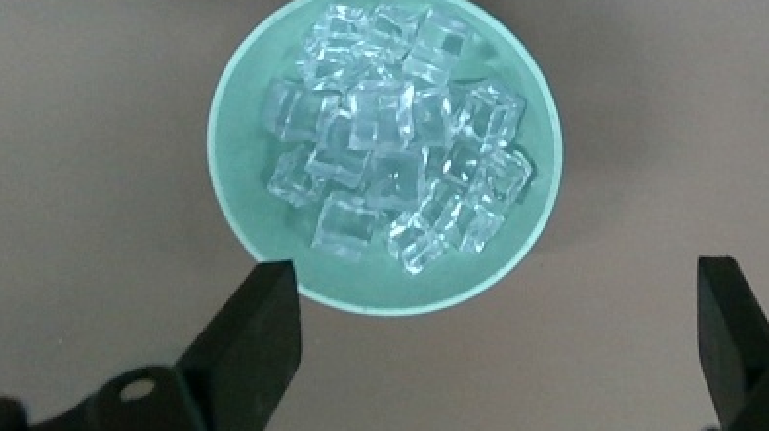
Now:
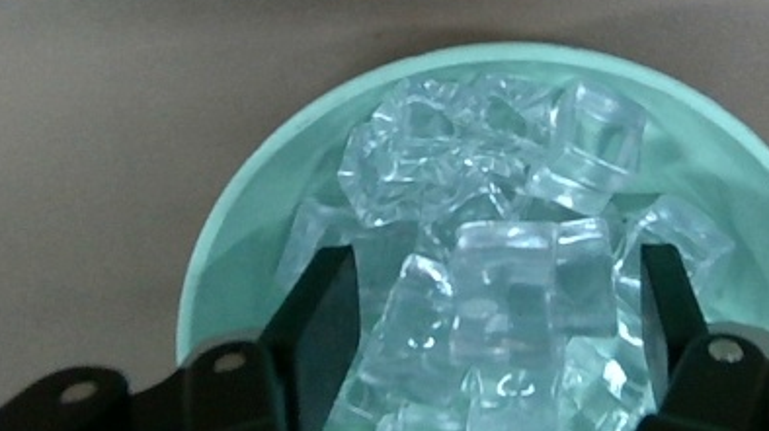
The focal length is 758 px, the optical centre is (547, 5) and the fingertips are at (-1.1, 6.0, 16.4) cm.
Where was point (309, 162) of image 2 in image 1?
[277, 52]
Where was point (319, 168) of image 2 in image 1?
[284, 57]
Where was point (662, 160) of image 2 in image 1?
[485, 55]
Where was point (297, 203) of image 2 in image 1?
[271, 78]
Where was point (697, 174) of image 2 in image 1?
[505, 65]
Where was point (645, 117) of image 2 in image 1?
[473, 31]
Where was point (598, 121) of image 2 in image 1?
[444, 32]
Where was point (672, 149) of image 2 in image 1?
[490, 49]
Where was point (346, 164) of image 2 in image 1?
[299, 57]
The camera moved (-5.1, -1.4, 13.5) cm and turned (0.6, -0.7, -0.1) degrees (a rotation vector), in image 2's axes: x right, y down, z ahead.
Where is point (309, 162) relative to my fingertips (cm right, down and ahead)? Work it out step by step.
Match in image 1: (277, 52)
Lens distortion: small
Without the rotation = (277, 52) rotated by (-0.6, 0.7, 0.1) degrees = (287, 59)
Shift in y = 59 - 162 = -103 px
Pixels from centre = 59 - 5 = 54 px
Depth = (focal length * move down - pixels from centre * move ahead) / shift = (758 * (-1.4) - 54 * 13.5) / (-103) = (-1061.2 - 729) / (-103) = -1790.2 / (-103) = 17.4 cm
Right of the camera = (x - centre x) * depth / focal length = (309 - 547) * 17.4 / 758 = -5.5 cm
Down from the camera = (y - centre y) * depth / focal length = (162 - 5) * 17.4 / 758 = 3.6 cm
From the fingertips = (right, down, depth) - fingertips = (-5.5, 3.6, 17.4) - (-1.1, 6.0, 16.4) = (-4.4, -2.4, 1.0) cm
Would closing now pinch that exact spot? no
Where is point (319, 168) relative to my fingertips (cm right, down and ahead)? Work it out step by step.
Match in image 1: (284, 57)
Lens distortion: small
Without the rotation = (284, 57) rotated by (-0.6, 0.7, 0.1) degrees = (294, 64)
Shift in y = 64 - 168 = -104 px
Pixels from centre = 64 - 5 = 59 px
Depth = (focal length * move down - pixels from centre * move ahead) / shift = (758 * (-1.4) - 59 * 13.5) / (-104) = (-1061.2 - 796.5) / (-104) = -1857.7 / (-104) = 17.9 cm
Right of the camera = (x - centre x) * depth / focal length = (319 - 547) * 17.9 / 758 = -5.4 cm
Down from the camera = (y - centre y) * depth / focal length = (168 - 5) * 17.9 / 758 = 3.8 cm
From the fingertips = (right, down, depth) - fingertips = (-5.4, 3.8, 17.9) - (-1.1, 6.0, 16.4) = (-4.3, -2.2, 1.5) cm
Would closing now pinch that exact spot? no
